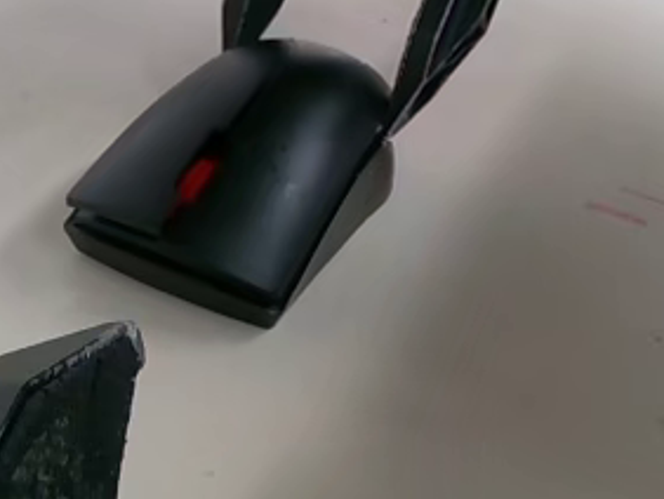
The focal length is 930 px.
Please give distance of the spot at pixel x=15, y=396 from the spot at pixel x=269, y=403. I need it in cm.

12.3

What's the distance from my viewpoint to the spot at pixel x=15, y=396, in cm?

7.5

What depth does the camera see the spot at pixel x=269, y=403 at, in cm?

19.5

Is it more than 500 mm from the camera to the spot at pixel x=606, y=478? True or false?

False

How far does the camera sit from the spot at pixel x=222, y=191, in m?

0.221

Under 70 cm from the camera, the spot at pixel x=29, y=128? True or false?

True

